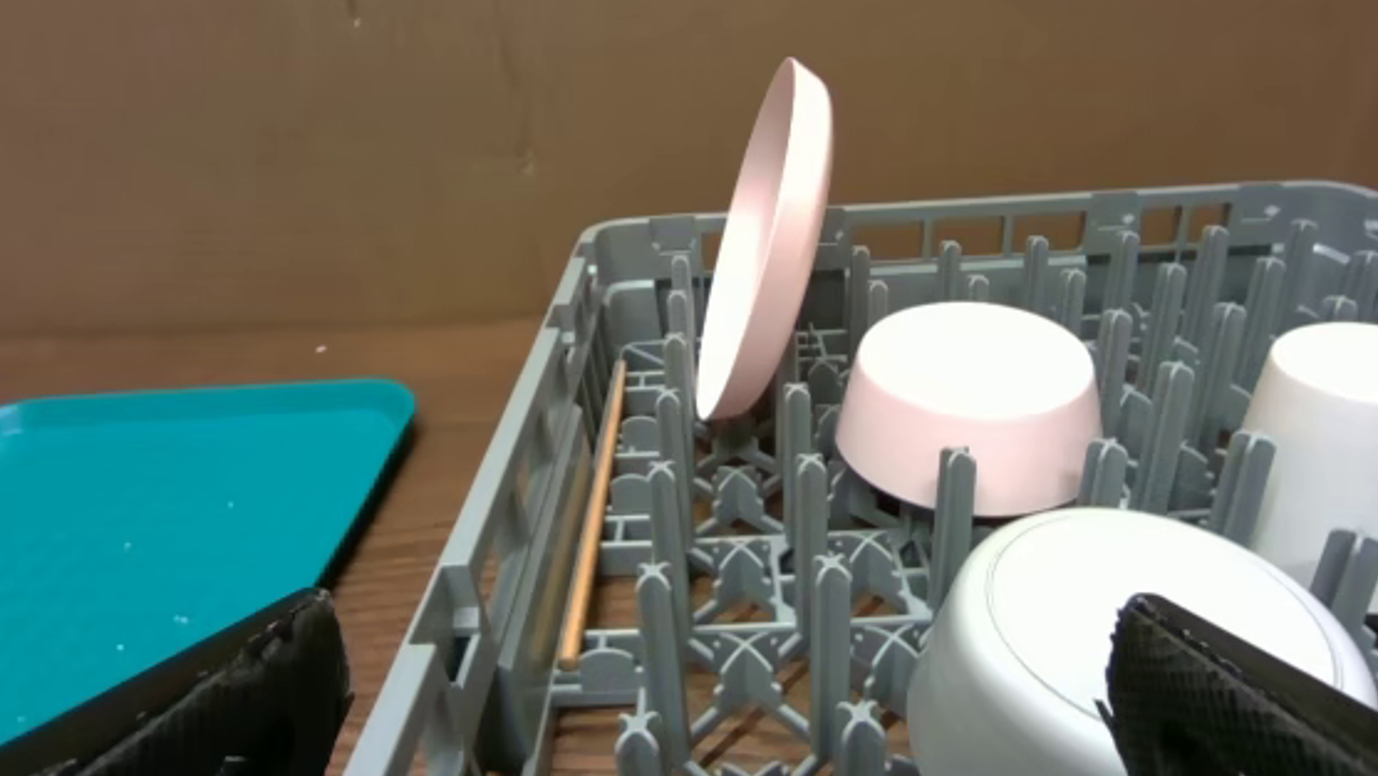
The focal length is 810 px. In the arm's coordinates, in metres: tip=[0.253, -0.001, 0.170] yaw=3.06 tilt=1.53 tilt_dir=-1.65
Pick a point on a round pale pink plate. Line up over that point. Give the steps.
Round pale pink plate: pixel (784, 241)
Going straight down, the gripper lands: below the image
Gap right in the image ≈ 0.020 m
Gap up in the image ≈ 0.229 m
Image right, in the arm's axes = (cos(yaw), sin(yaw)) = (cos(3.06), sin(3.06)) = (-0.997, 0.082)
Image up, in the arm's axes = (-sin(yaw), cos(yaw)) = (-0.082, -0.997)
Move = gap right × image right + gap up × image up = 0.020 × (-0.997, 0.082) + 0.229 × (-0.082, -0.997) = (-0.039, -0.227) m
New position = tip + move = (0.253, -0.001) + (-0.039, -0.227) = (0.214, -0.228) m
Length of the move = √((-0.039)² + (-0.227)²) = 0.230 m
Lined up to begin with (within 0.02 m)? 0.230 ≥ 0.02, so no
